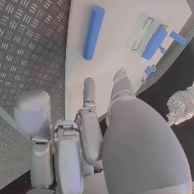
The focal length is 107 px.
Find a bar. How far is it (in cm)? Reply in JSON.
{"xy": [93, 32], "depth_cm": 9.6}
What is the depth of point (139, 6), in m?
0.121
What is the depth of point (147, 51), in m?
0.193
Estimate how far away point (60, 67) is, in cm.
12.7
